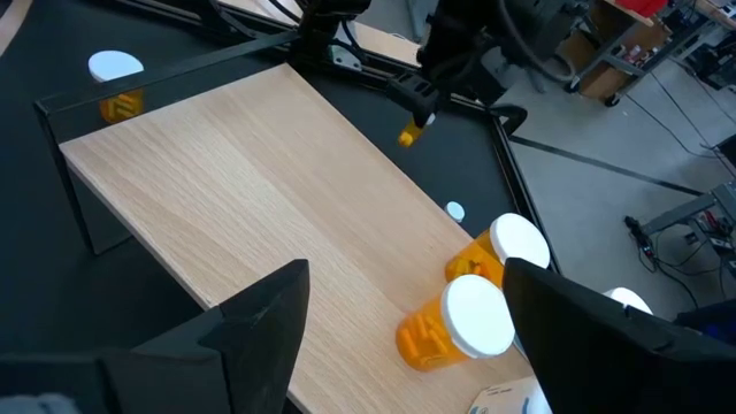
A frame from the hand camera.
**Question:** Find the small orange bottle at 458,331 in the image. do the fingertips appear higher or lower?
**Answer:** higher

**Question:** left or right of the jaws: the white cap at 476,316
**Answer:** right

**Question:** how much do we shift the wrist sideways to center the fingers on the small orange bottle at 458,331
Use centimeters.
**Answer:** right: 3.5 centimeters

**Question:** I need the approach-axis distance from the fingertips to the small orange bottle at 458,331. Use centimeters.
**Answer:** roughly 6.1 centimeters

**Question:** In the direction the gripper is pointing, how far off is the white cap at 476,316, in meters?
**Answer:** roughly 0.071 meters

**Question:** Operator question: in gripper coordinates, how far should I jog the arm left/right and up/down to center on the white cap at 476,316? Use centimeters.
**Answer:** right: 4.7 centimeters, down: 6.8 centimeters

